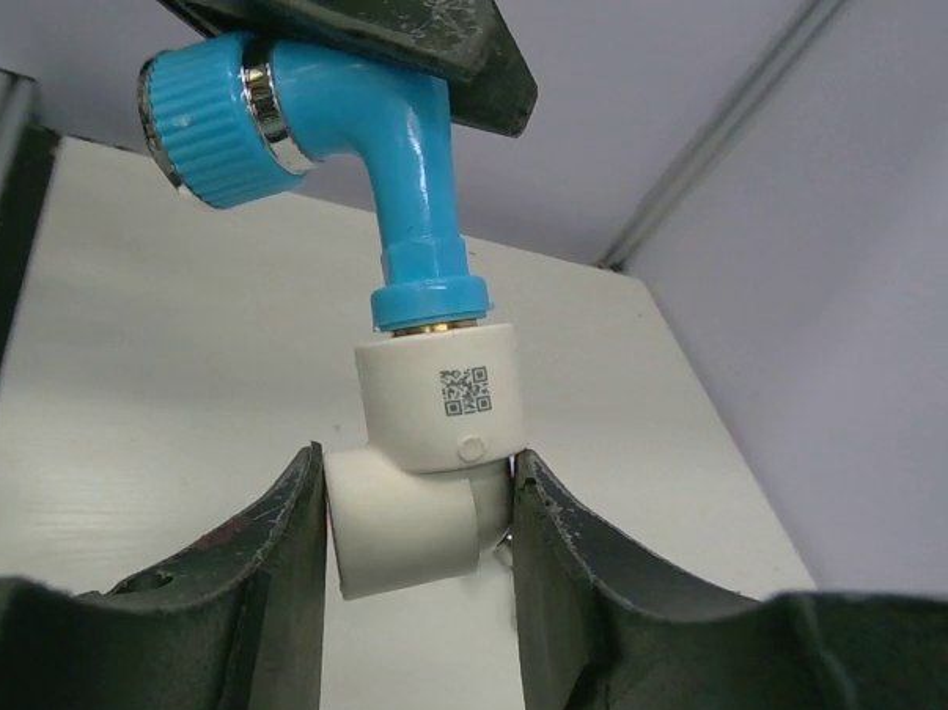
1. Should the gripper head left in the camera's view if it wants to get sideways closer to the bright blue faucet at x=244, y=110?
Yes
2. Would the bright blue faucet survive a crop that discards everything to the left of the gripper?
No
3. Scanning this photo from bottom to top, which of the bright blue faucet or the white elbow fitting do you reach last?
The bright blue faucet
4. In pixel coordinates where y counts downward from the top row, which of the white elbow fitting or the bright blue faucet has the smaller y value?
The bright blue faucet
